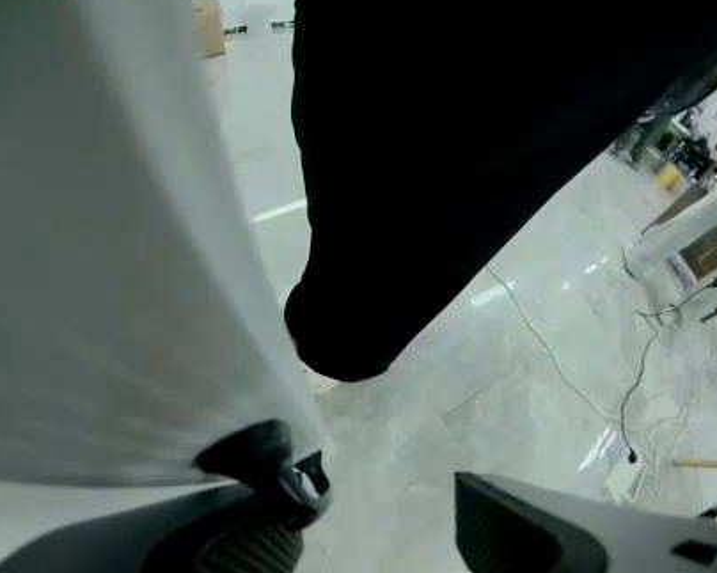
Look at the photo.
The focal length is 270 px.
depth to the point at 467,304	787 mm
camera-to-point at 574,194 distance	1142 mm
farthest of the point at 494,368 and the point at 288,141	The point at 288,141
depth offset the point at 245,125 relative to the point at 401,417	669 mm
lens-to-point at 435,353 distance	688 mm
